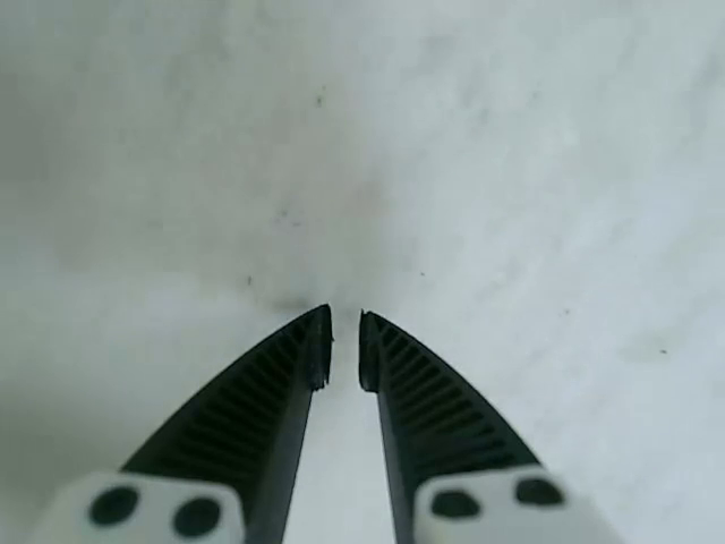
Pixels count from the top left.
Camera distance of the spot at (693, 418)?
The depth is 146 mm.
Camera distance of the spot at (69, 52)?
The depth is 110 mm.
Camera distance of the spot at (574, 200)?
The depth is 121 mm.
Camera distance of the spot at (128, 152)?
The depth is 118 mm.
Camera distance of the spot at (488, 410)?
The depth is 97 mm.
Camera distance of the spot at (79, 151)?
The depth is 118 mm.
